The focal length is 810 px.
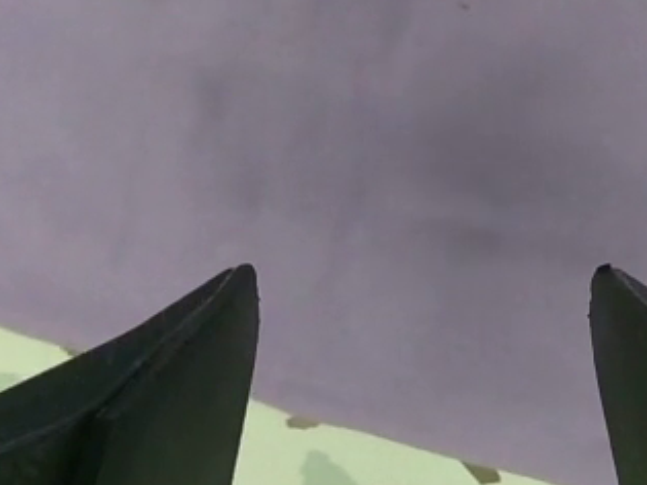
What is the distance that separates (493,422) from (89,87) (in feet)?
0.45

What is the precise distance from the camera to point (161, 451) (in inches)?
4.02

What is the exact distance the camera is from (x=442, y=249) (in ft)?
0.67

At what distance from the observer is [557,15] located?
0.17m

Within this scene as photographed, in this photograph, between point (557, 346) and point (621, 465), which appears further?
point (557, 346)

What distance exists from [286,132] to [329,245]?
0.103ft

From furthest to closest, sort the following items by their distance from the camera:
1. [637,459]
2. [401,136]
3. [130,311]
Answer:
[130,311]
[401,136]
[637,459]

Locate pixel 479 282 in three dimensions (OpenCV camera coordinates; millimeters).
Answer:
(40, 10, 206)

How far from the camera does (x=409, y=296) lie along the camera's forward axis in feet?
0.69

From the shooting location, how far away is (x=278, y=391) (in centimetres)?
23.2

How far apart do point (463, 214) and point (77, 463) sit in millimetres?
135

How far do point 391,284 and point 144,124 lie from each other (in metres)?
0.07

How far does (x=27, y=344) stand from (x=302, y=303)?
0.08 m

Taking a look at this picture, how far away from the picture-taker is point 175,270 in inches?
8.71

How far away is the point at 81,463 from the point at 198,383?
0.04 metres

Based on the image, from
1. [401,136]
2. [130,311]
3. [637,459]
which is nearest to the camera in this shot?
[637,459]

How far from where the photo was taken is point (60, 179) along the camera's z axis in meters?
0.22

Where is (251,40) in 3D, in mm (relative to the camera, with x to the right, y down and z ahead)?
(-16, -47, 190)

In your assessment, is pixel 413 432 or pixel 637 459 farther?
pixel 413 432

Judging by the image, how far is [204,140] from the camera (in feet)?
0.67

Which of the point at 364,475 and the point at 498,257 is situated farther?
the point at 364,475

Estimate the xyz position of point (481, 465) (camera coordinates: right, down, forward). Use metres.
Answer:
(0.045, 0.063, 0.230)

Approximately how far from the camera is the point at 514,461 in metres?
0.23
